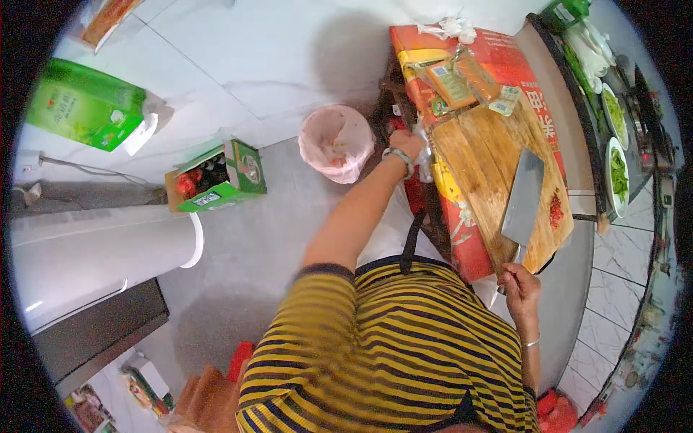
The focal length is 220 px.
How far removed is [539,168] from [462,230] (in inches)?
9.76

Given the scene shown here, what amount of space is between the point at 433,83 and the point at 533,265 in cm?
45.0

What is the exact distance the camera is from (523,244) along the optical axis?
0.365 meters

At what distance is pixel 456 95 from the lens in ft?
1.113

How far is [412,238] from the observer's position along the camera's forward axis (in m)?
0.499

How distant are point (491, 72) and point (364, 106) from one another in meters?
0.478

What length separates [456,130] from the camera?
1.167 feet

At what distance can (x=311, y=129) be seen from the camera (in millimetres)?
834

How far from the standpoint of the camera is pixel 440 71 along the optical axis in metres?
0.341

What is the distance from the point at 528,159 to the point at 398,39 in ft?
1.252

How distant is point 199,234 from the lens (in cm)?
100.4

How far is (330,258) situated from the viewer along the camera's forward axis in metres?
0.307

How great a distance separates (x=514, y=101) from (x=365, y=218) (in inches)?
15.06

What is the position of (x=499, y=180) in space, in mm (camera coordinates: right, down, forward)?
(289, -77, 367)

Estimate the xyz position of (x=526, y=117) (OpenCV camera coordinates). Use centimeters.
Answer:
(38.8, -22.9, 34.5)

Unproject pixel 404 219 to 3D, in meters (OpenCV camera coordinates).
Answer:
(0.129, 0.002, 0.554)

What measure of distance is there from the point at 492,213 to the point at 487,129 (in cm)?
16.7

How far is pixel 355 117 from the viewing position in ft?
2.514
